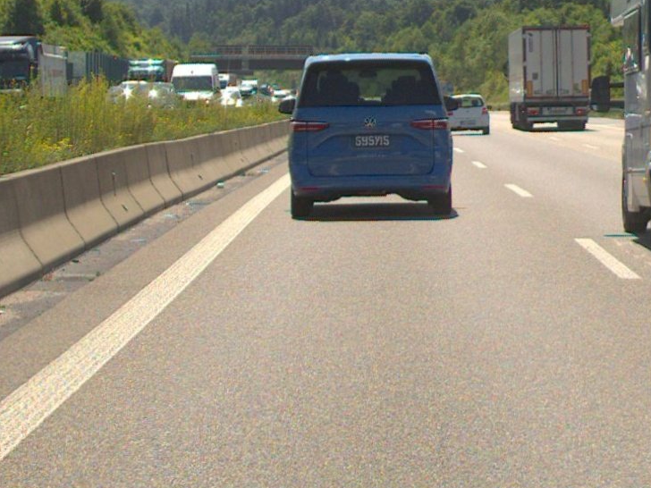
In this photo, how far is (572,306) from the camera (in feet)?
67.2

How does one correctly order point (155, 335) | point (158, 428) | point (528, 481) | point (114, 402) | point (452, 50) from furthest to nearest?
point (452, 50), point (155, 335), point (114, 402), point (158, 428), point (528, 481)

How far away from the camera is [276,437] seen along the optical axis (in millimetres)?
13110

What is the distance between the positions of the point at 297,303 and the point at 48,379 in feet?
17.8

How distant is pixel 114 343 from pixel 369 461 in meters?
5.78

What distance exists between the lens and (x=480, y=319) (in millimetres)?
19285

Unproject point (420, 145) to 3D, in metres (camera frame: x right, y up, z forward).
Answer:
(1.04, 1.07, 33.36)

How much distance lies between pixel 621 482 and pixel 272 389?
3822 millimetres

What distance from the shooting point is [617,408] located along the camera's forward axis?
1413cm

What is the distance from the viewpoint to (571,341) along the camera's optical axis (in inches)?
694

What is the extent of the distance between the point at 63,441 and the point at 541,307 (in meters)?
7.60

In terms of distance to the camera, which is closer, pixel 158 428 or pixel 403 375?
pixel 158 428

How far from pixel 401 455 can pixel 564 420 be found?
1.47m

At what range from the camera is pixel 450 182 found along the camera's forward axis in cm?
3310

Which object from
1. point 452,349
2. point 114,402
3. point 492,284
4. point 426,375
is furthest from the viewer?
point 492,284

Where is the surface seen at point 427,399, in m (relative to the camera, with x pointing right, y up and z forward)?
(0.49, -0.74, 14.58)

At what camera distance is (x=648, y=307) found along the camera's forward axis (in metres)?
20.0

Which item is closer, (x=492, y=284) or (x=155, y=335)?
(x=155, y=335)

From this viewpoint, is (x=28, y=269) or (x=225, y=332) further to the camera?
(x=28, y=269)

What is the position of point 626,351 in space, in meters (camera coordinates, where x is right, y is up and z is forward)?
(1.69, -0.60, 17.22)

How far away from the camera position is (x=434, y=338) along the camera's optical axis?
59.8 ft

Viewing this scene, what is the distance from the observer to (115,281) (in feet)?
77.7

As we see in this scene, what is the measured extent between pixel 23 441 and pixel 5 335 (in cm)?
602
